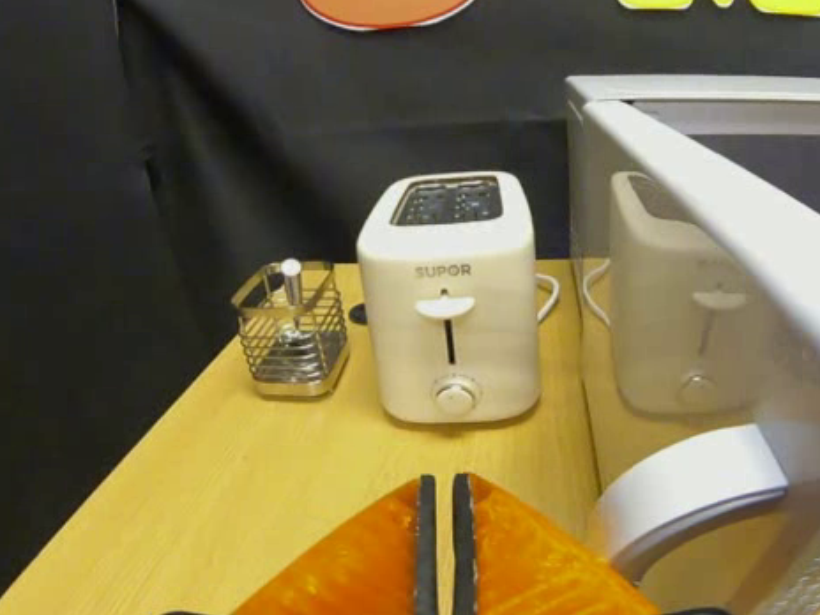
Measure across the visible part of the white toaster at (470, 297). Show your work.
Actual span ≈ 10.7 cm
Opposite edges: (364, 304), (535, 293)
Span in the image = √((535 - 364)² + (304 - 293)²) = 171 px
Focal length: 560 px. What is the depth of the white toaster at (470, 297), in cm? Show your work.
Distance = focal length × actual span / span in the image = 560 × 10.7 / 171 = 35.0 cm
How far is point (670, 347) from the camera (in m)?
0.174
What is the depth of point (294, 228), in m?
0.750
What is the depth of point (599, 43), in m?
0.685
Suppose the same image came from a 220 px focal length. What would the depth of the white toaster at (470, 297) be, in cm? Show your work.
Distance = focal length × actual span / span in the image = 220 × 10.7 / 171 = 13.8 cm
